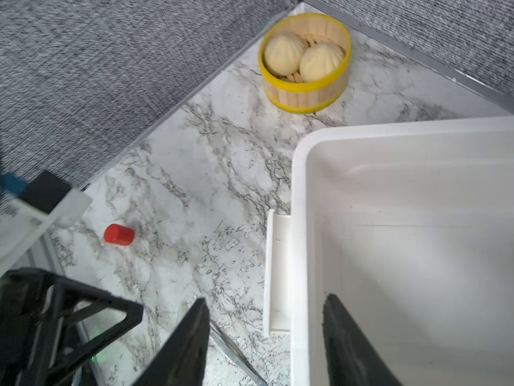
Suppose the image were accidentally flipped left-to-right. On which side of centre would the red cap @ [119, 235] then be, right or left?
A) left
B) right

B

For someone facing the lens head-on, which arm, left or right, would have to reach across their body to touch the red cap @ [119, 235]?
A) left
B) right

A

